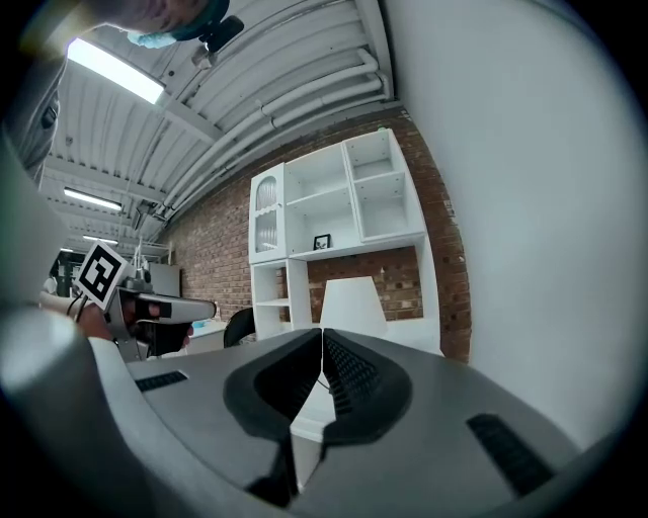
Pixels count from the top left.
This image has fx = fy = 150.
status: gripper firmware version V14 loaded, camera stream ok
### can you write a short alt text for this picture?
a fisheye view from a gripper facing a white cabinet with open shelves, with a person and ceiling lights off to the left.

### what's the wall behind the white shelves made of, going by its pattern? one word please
brick

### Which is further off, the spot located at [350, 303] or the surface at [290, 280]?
surface at [290, 280]

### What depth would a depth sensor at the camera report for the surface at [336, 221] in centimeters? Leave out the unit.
100.4

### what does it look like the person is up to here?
someone seems to be using hand-held grippers near a white shelving unit, though the exact task isn't clear.

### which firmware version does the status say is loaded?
the status says firmware version V14 is loaded.

